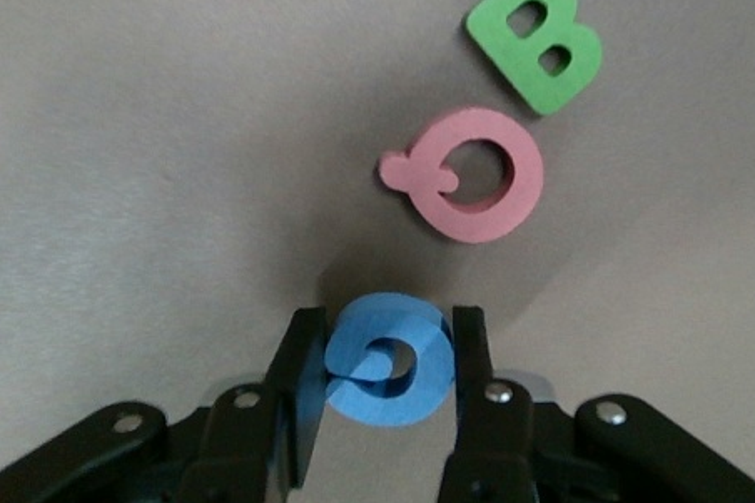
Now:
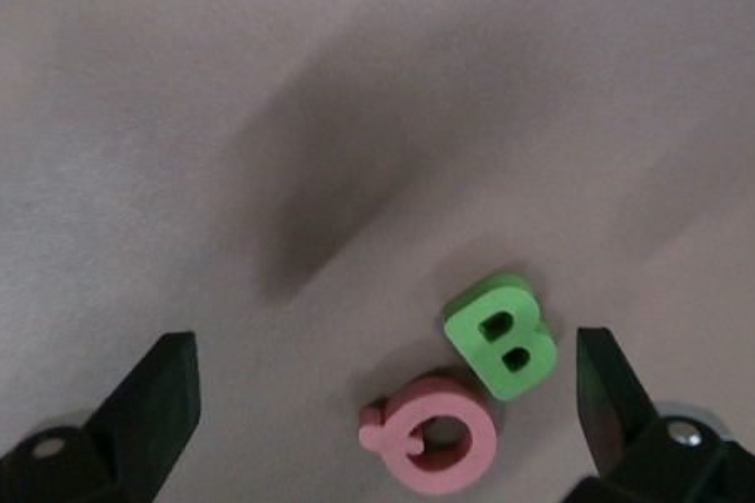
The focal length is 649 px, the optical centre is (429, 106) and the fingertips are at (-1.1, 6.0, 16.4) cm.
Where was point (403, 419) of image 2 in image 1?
[430, 145]
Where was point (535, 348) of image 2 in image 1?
[576, 44]
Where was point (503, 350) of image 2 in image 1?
[539, 48]
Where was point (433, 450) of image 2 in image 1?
[470, 195]
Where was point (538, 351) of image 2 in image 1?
[580, 48]
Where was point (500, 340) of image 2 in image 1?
[533, 36]
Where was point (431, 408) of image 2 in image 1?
[463, 130]
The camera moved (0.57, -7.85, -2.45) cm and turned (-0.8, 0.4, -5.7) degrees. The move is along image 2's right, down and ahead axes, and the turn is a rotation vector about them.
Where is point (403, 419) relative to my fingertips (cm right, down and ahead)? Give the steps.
Same point in image 1: (430, 145)
Lens distortion: small
With the camera's turn undone = (430, 145) rotated by (0.8, -0.4, 5.7) degrees = (422, 136)
Parallax in y = 136 − 419 = -283 px
Pixels from centre = 136 − 106 = 30 px
Depth = (focal length × move down − pixels from centre × move ahead) ÷ parallax = (649 × (-7.85) − 30 × (-2.45)) ÷ (-283) = (-5094.65 − (-73.5)) ÷ (-283) = -5021.15 ÷ (-283) = 17.7 cm
Right of the camera = (x − centre x) × depth ÷ focal length = (403 − 429) × 17.7 ÷ 649 = -0.7 cm
Down from the camera = (y − centre y) × depth ÷ focal length = (419 − 106) × 17.7 ÷ 649 = 8.5 cm
From the fingertips = (right, down, depth) − fingertips = (-0.7, 8.5, 17.7) − (-1.1, 6.0, 16.4) = (0.4, 2.5, 1.3) cm
If I closed now, would that point be between the fingertips? no
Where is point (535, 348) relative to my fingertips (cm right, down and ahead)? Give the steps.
Same point in image 1: (576, 44)
Lens distortion: small
With the camera's turn undone = (576, 44) rotated by (0.8, -0.4, 5.7) degrees = (577, 50)
Parallax in y = 50 − 348 = -298 px
Pixels from centre = 50 − 106 = -56 px
Depth = (focal length × move down − pixels from centre × move ahead) ÷ parallax = (649 × (-7.85) − (-56) × (-2.45)) ÷ (-298) = (-5094.65 − 137.2) ÷ (-298) = -5231.85 ÷ (-298) = 17.6 cm
Right of the camera = (x − centre x) × depth ÷ focal length = (535 − 429) × 17.6 ÷ 649 = 2.9 cm
Down from the camera = (y − centre y) × depth ÷ focal length = (348 − 106) × 17.6 ÷ 649 = 6.6 cm
From the fingertips = (right, down, depth) − fingertips = (2.9, 6.6, 17.6) − (-1.1, 6.0, 16.4) = (4.0, 0.6, 1.2) cm
If I closed now, would that point be between the fingertips? maybe
